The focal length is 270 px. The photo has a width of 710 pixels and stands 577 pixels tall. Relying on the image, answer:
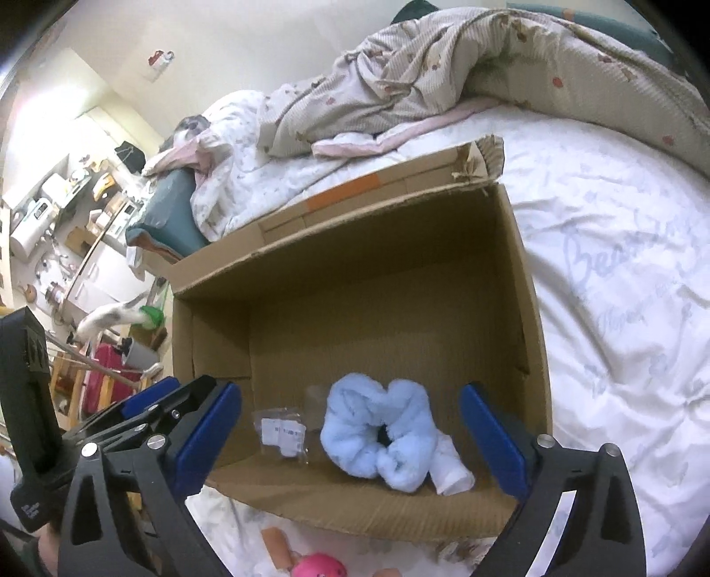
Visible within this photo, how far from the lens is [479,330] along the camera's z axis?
20.3 centimetres

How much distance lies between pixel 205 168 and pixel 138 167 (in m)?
2.891

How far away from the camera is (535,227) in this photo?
24.1cm

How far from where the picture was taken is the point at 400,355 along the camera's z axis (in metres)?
0.230

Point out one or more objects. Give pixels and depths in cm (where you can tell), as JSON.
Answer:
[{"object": "fluffy light-blue soft ring", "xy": [368, 426]}, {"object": "pink soft toy", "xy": [317, 566]}, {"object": "open cardboard box", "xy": [355, 222], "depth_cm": 15.1}, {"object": "white rolled cloth", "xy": [451, 471], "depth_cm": 15.4}, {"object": "clear labelled packet", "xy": [284, 433]}]

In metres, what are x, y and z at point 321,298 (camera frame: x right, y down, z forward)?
(-0.032, -0.010, 0.274)

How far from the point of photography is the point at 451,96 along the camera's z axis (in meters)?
0.408

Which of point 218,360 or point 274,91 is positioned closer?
point 218,360

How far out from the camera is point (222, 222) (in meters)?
0.612

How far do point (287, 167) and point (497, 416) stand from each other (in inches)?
30.53

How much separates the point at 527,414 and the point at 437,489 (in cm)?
7.8

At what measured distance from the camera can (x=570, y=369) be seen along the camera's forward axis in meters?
0.176

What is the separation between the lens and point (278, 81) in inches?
43.06

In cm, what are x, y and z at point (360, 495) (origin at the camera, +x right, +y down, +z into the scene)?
(0.6, 14.0, 17.0)

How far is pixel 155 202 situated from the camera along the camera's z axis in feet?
1.542

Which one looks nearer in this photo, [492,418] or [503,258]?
[492,418]

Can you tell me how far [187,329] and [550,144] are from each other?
0.552 meters

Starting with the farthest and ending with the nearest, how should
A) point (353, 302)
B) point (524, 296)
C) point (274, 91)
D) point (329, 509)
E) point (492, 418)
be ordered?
point (274, 91) > point (353, 302) > point (329, 509) > point (524, 296) > point (492, 418)
